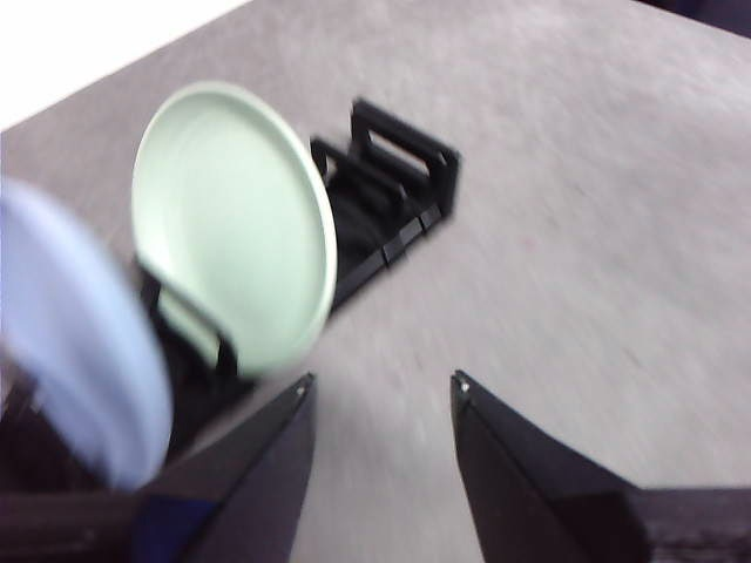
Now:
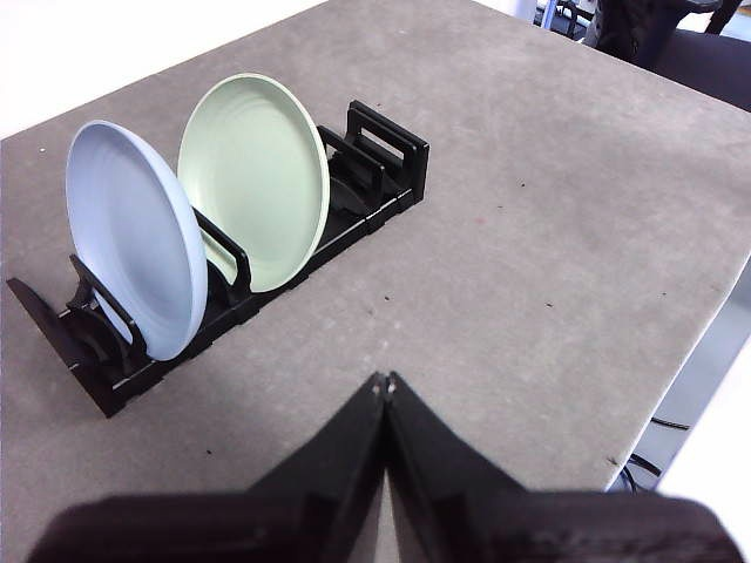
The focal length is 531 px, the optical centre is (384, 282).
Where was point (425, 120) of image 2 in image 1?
[446, 110]
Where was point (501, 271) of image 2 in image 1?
[564, 314]
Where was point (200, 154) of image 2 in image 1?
[159, 188]
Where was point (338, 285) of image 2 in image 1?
[353, 348]
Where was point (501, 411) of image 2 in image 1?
hidden
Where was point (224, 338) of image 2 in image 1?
[207, 437]
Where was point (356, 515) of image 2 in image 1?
on the gripper
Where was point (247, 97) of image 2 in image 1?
[210, 116]
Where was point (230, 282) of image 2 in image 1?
[210, 360]
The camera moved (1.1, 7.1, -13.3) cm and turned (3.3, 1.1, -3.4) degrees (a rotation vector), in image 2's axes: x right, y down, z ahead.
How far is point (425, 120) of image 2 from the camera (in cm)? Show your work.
Same point in image 1: (446, 110)
Lens distortion: small
Corrected for the turn = (446, 110) rotated by (-3.3, -1.1, 3.4) degrees = (444, 147)
Disparity in y = 147 - 120 = 27 px
Pixels from centre = 147 - 282 = -135 px
Depth = (focal length × move down - pixels from centre × move ahead) / disparity = (531 × 7.1 - (-135) × (-13.3)) / 27 = (3770.1 - 1795.5) / 27 = 1974.6 / 27 = 73.1 cm
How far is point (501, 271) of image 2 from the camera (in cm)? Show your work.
Same point in image 1: (564, 314)
Lens distortion: small
Corrected for the turn = (564, 314) rotated by (-3.3, -1.1, 3.4) degrees = (551, 355)
Disparity in y = 355 - 271 = 84 px
Pixels from centre = 355 - 282 = 73 px
Depth = (focal length × move down - pixels from centre × move ahead) / disparity = (531 × 7.1 - 73 × (-13.3)) / 84 = (3770.1 - (-970.9)) / 84 = 4741 / 84 = 56.4 cm
